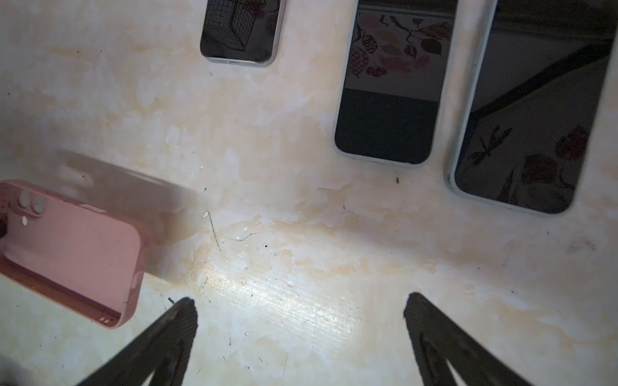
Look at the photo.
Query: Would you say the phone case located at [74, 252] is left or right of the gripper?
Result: left
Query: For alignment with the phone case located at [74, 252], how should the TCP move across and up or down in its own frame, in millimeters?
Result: left 178, down 37
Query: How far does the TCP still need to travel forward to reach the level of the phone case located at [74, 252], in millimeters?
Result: 71
